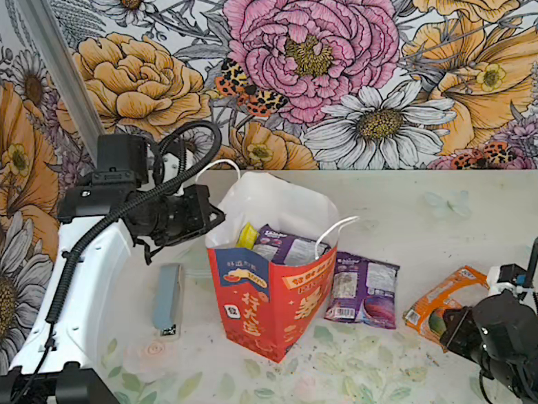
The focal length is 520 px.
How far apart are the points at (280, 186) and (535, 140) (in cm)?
66.1
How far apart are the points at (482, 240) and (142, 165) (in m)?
0.72
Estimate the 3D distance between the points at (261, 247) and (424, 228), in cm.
40.2
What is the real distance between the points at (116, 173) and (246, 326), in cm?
37.1
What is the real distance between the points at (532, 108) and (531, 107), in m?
0.004
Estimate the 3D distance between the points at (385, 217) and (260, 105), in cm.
36.5
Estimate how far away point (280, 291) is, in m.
0.79
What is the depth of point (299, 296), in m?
0.81
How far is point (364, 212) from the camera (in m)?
1.17
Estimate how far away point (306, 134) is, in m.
1.19
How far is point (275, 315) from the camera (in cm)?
83.6
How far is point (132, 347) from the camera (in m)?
0.96
